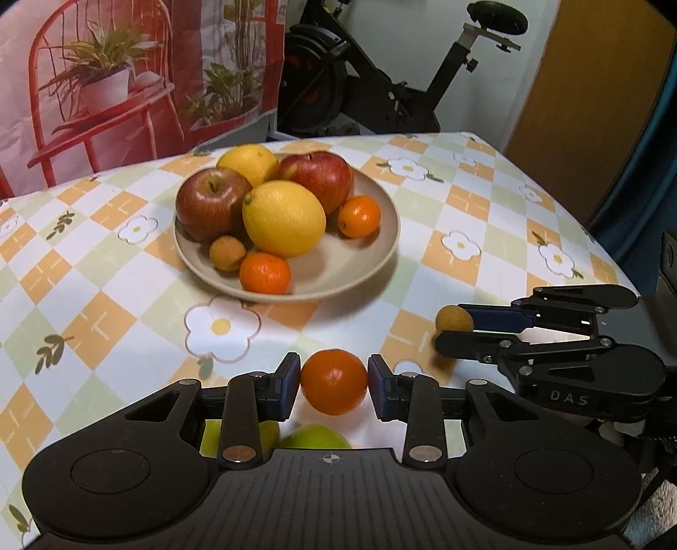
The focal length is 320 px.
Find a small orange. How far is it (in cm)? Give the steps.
Location: (264, 273)
Edge pixels: (239, 269), (290, 277)
Apparent span = sqrt((290 - 239)^2 + (277 - 269)^2) = 52 px
Real span ≈ 3.6 cm
Depth = focal length * real span / apparent span = 320 * 3.6 / 52 = 22.2 cm
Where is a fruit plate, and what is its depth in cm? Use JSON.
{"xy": [339, 264], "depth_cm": 25.8}
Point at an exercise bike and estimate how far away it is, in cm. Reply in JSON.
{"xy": [318, 88], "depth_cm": 110.0}
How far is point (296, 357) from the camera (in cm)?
14.4
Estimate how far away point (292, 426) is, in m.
0.176
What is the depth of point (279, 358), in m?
0.205
